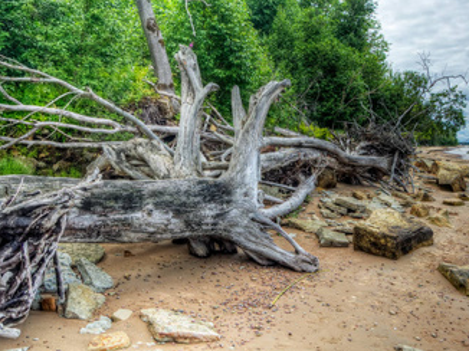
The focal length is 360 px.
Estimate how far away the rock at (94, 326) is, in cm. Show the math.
Endpoints: (81, 333), (109, 317)
True size ~ 25.7 cm
Size in pixels = sqrt((109 - 81)**2 + (333 - 317)**2) = 32 px
Depth = focal length * true size / size in pixels = 360 * 25.7 / 32 = 289.1 cm
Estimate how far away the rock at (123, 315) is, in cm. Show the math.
Endpoints: (111, 315), (132, 314)
True size ~ 17.9 cm
Size in pixels = sqrt((132 - 111)**2 + (315 - 314)**2) = 21 px
Depth = focal length * true size / size in pixels = 360 * 17.9 / 21 = 306.9 cm
